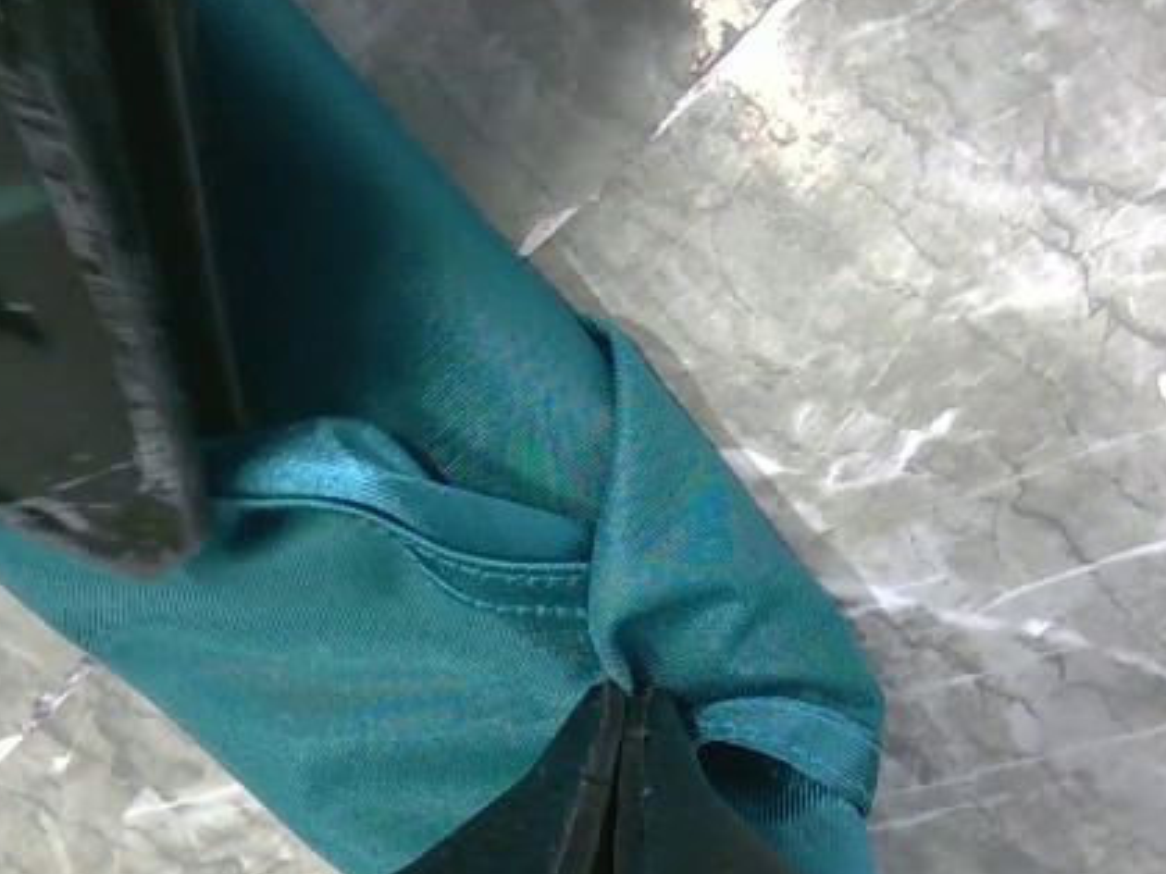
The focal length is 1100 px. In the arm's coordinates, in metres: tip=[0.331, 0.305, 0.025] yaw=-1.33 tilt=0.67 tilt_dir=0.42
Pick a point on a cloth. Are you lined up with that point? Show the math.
Cloth: pixel (473, 517)
Going straight down, the gripper lands at: (641, 688)
Offset right in the image ≈ -0.018 m
Offset up in the image ≈ 0.027 m
Image right, in the arm's axes = (cos(yaw), sin(yaw)) = (cos(-1.33), sin(-1.33)) = (0.238, -0.971)
Image up, in the arm's axes = (-sin(yaw), cos(yaw)) = (0.971, 0.238)
Move = offset right × image right + offset up × image up = -0.018 × (0.238, -0.971) + 0.027 × (0.971, 0.238) = (0.022, 0.024) m
Target = tip + move = (0.331, 0.305) + (0.022, 0.024) = (0.353, 0.329) m
Distance to move = √(0.022² + 0.024²) = 0.033 m
Lined up (within 0.02 m)? 0.033 ≥ 0.02, so no
